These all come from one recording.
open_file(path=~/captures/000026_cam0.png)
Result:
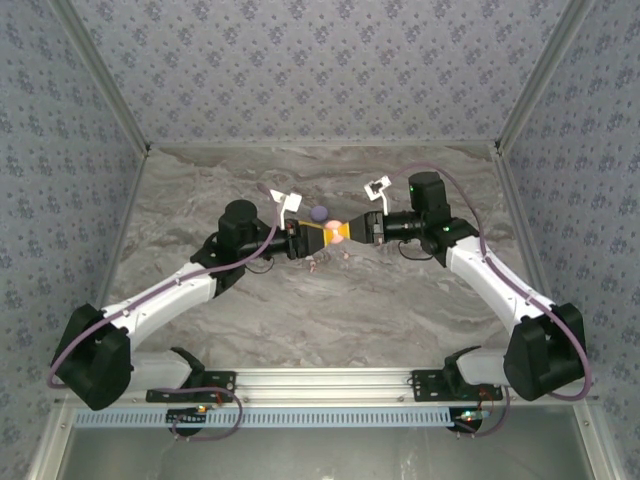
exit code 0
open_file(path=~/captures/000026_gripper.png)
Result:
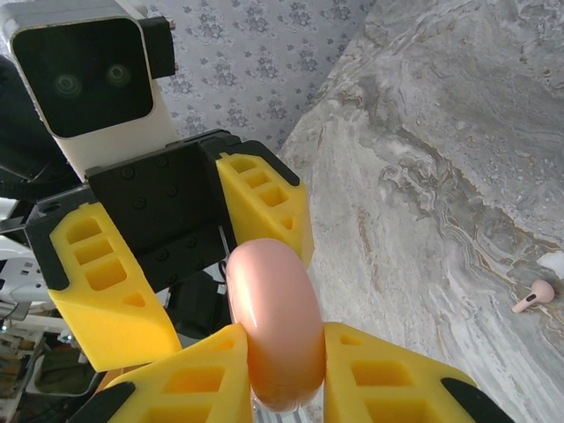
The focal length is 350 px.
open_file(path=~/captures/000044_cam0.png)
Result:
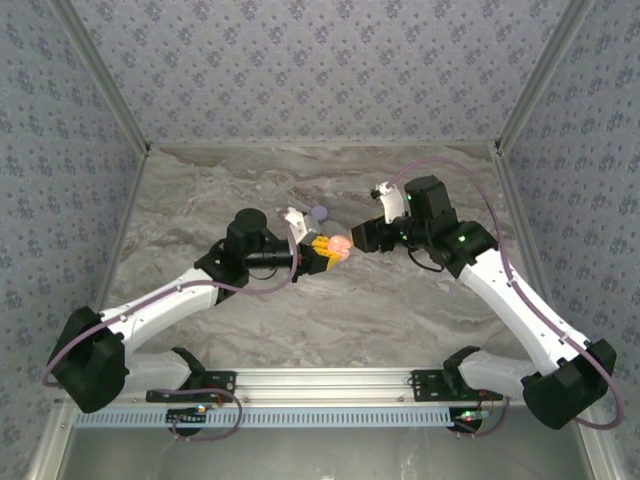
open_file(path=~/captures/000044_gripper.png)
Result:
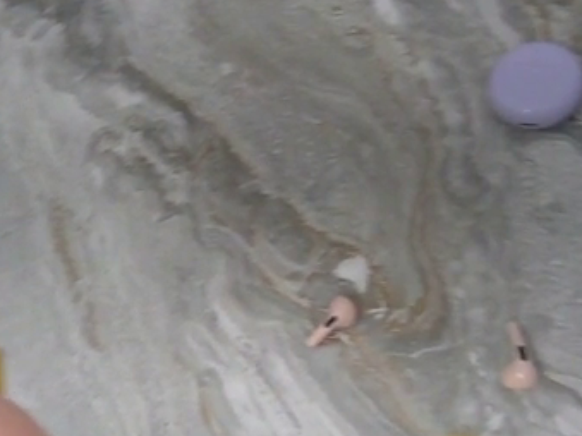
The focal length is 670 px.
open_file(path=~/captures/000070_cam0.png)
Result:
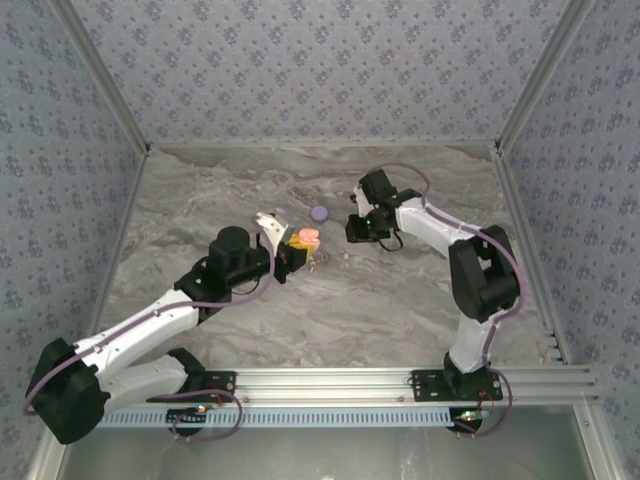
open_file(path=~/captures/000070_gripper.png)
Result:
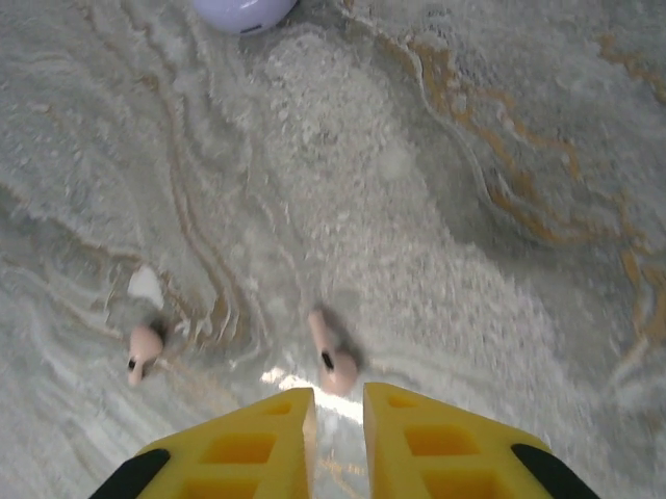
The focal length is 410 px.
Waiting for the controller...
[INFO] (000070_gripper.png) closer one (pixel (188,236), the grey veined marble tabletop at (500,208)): the grey veined marble tabletop at (500,208)
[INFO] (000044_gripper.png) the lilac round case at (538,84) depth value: 0.36 m
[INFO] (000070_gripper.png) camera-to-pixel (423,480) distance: 0.06 m
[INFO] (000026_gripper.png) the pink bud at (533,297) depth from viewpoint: 0.25 m
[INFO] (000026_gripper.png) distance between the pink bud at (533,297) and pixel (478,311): 0.05 m
